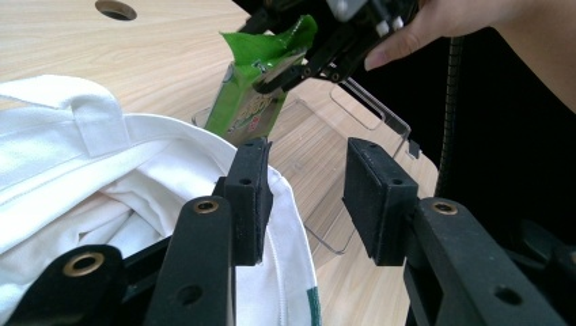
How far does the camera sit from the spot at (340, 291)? Depth: 28.5 centimeters.
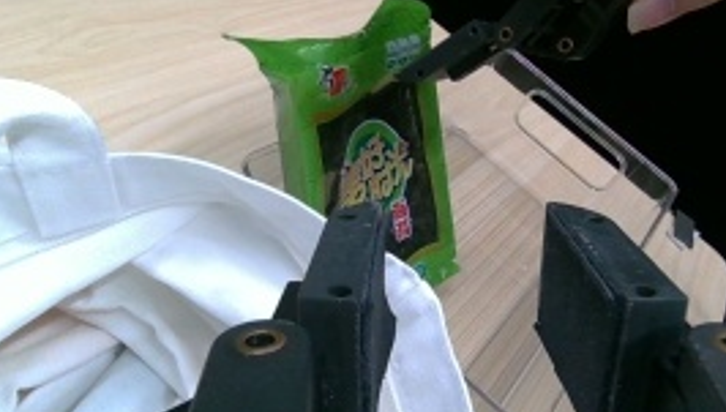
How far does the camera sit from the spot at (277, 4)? Depth: 48.6 centimeters.
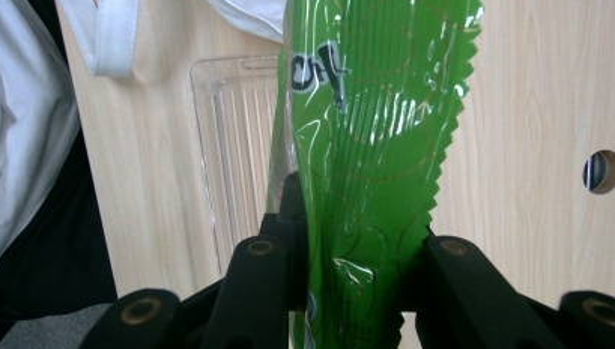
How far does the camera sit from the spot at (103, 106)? Depth: 28.2 centimeters.
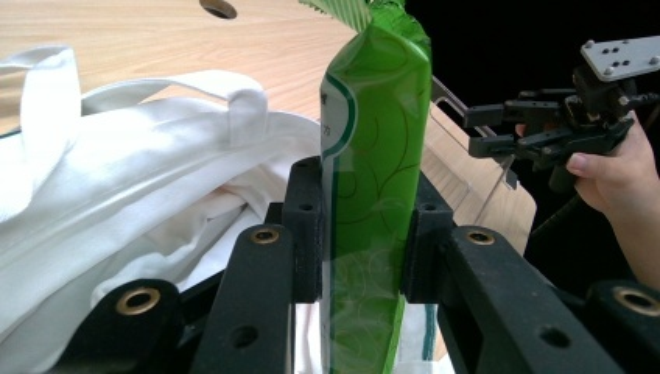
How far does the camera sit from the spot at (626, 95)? Depth: 28.8 centimeters.
